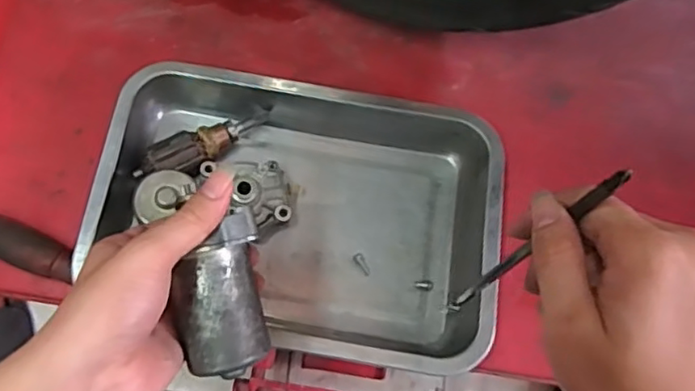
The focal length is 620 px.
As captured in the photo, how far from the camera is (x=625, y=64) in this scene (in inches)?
23.54

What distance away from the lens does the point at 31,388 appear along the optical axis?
0.257 meters

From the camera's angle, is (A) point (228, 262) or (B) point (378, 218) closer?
(A) point (228, 262)

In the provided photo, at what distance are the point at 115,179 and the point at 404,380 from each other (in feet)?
1.601

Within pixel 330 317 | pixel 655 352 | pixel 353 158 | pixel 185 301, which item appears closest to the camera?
pixel 655 352

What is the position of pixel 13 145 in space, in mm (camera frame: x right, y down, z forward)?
(-289, -43, 509)

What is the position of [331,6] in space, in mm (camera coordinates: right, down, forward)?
(-16, -179, 588)

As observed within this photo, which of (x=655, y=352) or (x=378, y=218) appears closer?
(x=655, y=352)

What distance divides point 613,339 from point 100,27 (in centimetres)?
49.0

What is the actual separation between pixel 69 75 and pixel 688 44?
575 mm

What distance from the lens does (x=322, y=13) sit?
0.589 metres

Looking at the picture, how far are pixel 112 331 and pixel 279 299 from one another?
22.1 cm

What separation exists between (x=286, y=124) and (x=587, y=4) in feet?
0.810

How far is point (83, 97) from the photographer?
536mm

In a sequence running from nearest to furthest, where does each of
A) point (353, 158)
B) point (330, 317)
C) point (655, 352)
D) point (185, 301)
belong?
point (655, 352) < point (185, 301) < point (330, 317) < point (353, 158)

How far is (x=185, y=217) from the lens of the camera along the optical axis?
30.9 centimetres

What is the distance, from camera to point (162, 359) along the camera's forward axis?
0.312 meters

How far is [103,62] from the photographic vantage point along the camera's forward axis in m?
0.545

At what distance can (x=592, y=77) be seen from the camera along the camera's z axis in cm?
58.9

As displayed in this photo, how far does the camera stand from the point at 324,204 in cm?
52.2

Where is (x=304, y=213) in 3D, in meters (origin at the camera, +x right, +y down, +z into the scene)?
(-0.037, 0.015, 0.518)

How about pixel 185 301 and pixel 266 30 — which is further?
pixel 266 30

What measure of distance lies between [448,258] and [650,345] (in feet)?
0.819
